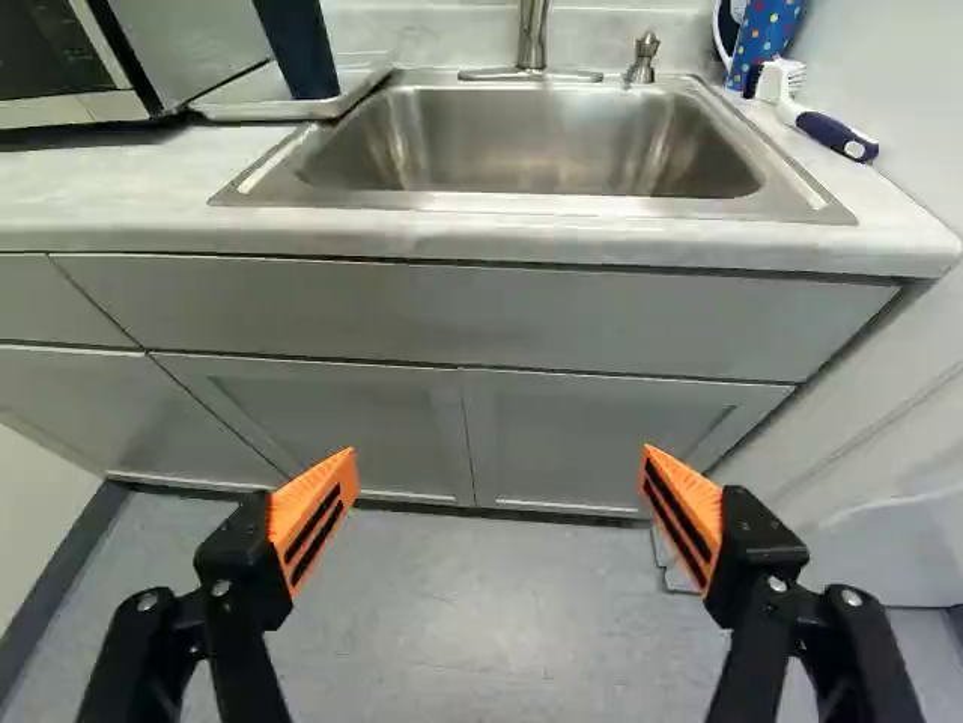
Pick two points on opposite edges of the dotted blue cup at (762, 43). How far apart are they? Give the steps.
Real size ≈ 7.3 cm
Edges: (737, 36), (784, 49)
Apparent size = √((784 − 737)² + (49 − 36)²) = 49 px
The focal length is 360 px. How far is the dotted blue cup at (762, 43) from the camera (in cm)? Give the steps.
Distance from the camera = focal length × real size / apparent size = 360 × 7.3 / 49 = 53.6 cm
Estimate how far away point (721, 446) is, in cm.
61.5
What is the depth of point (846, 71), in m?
0.444
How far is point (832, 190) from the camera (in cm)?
36.3
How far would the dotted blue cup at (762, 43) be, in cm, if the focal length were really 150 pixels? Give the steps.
Distance from the camera = focal length × real size / apparent size = 150 × 7.3 / 49 = 22.3 cm
